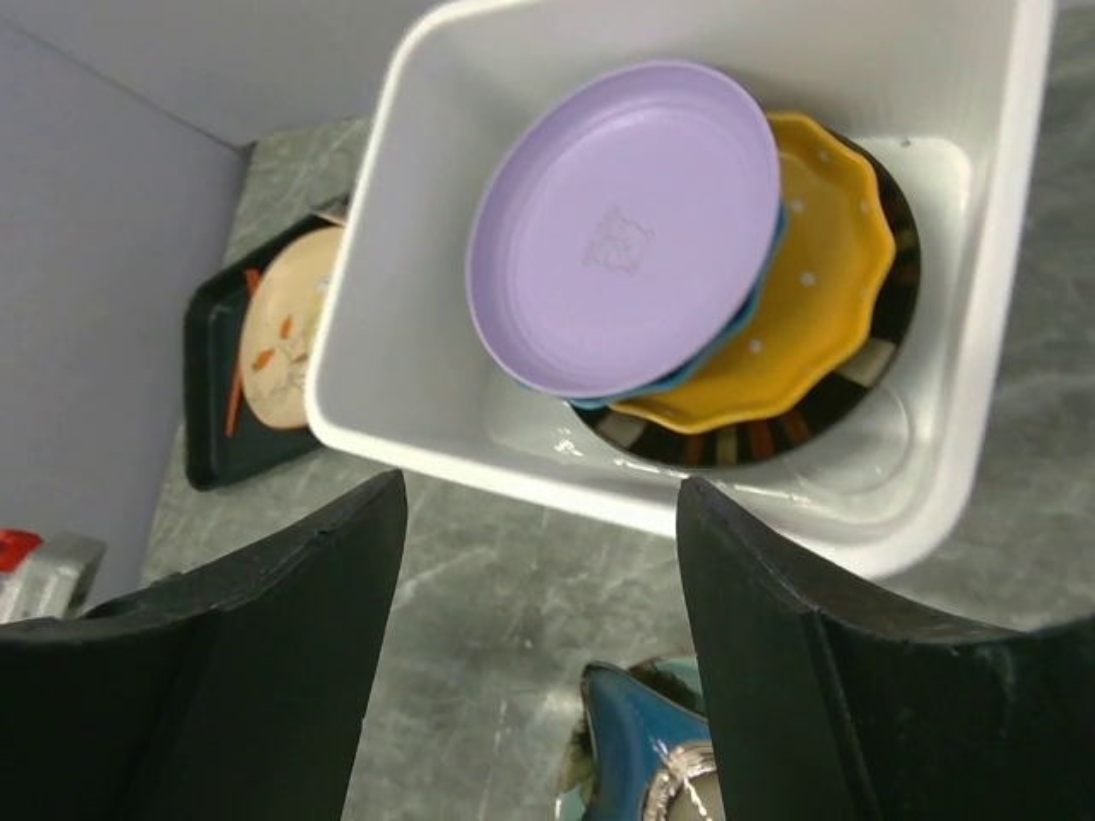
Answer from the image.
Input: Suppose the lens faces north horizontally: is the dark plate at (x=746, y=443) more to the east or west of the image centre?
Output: east
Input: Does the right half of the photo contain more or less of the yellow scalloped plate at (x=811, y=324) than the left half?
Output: more
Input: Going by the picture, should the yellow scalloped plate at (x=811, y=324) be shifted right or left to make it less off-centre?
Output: left
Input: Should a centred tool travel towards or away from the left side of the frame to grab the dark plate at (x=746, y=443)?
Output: away from
